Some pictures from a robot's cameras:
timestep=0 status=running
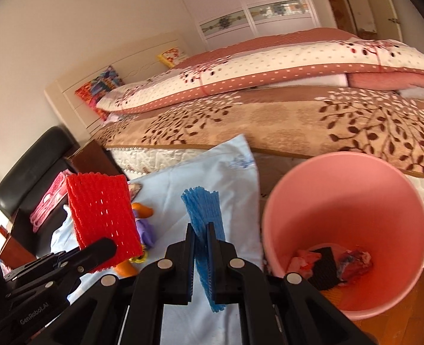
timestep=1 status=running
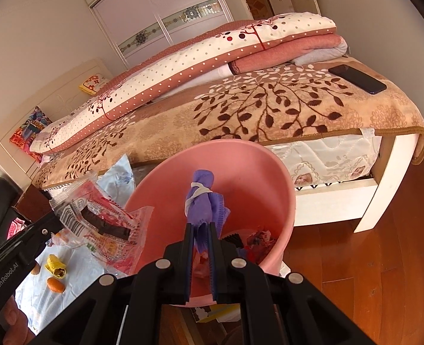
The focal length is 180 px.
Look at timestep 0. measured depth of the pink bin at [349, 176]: 9.1 inches.
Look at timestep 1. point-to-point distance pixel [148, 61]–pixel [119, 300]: 69.3 inches.
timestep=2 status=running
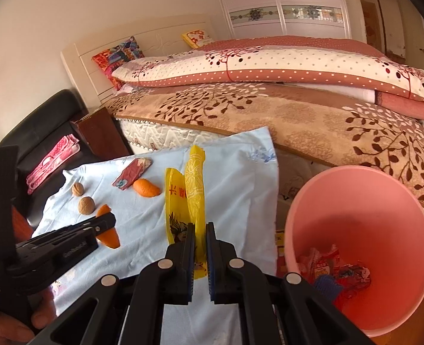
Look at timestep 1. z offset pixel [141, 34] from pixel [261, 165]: 67.5 inches.
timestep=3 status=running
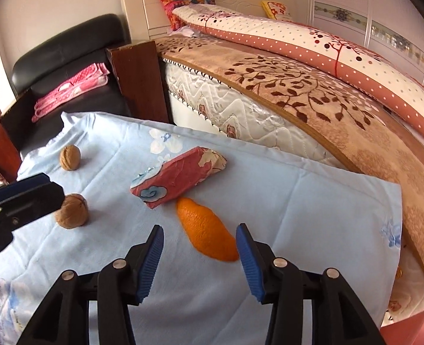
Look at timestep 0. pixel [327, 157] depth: 9.1 inches.
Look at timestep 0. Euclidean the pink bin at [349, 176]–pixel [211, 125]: 14.3 inches.
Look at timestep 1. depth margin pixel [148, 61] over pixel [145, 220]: 47.8 inches.
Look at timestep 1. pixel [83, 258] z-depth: 9.4 inches.
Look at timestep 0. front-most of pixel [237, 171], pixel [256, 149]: Pixel [237, 171].
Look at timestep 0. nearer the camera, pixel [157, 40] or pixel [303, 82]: Pixel [303, 82].
